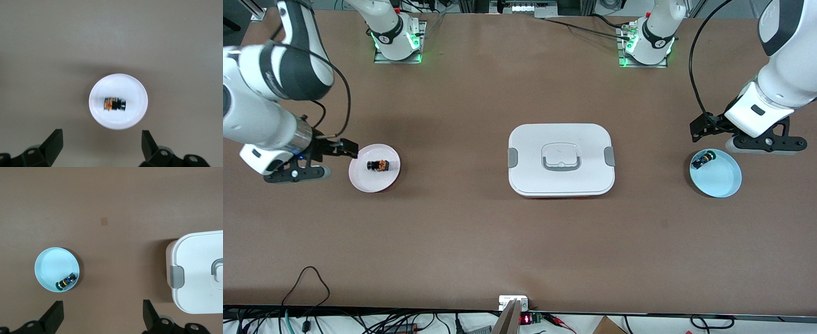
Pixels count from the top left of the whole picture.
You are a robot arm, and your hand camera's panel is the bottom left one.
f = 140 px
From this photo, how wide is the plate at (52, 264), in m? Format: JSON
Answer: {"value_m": 0.186}
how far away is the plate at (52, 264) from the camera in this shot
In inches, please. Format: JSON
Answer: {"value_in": 21.9}
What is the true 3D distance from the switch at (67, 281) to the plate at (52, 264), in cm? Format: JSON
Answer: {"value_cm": 10.2}
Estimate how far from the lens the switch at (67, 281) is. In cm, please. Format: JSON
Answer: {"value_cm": 52.2}
